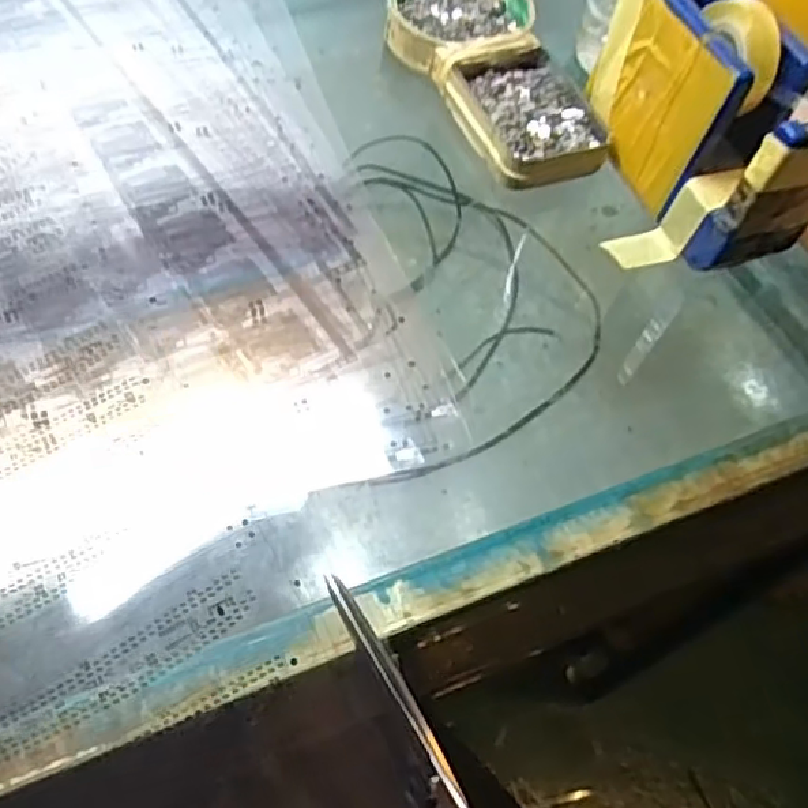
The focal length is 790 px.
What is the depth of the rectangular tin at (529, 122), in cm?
42.6
